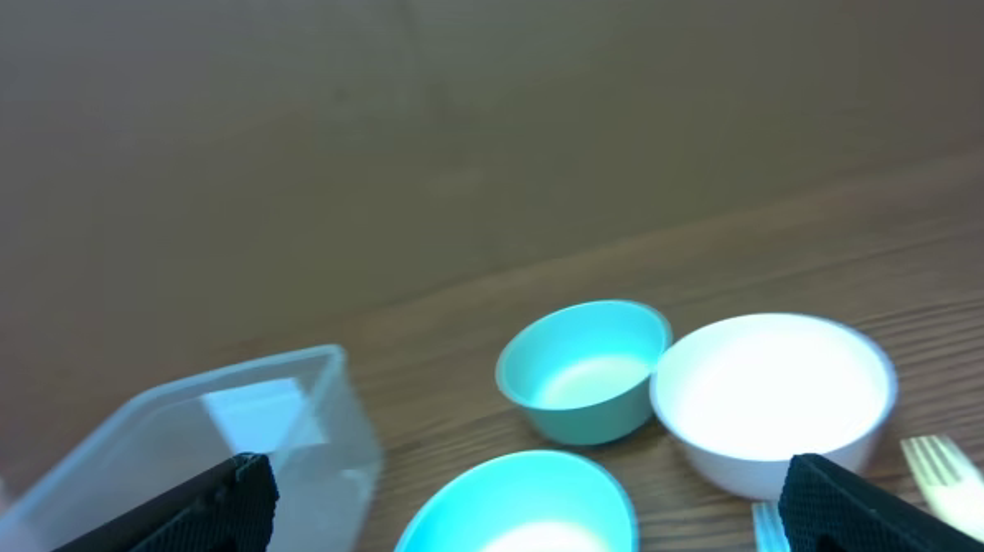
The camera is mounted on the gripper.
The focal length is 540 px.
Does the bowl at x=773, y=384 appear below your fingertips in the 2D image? no
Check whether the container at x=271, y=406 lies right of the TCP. no
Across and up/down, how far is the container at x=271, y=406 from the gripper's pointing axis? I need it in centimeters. left: 18.9 cm; down: 17.4 cm
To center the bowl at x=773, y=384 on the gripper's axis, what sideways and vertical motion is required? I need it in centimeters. right: 15.3 cm; down: 11.6 cm
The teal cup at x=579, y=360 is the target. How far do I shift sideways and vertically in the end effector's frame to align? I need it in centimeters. right: 4.5 cm; down: 15.8 cm
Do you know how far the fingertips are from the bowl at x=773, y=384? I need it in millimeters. 277 mm
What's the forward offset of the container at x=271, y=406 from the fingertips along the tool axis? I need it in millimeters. 253 mm
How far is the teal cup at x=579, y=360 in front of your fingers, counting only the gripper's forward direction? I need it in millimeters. 295 mm
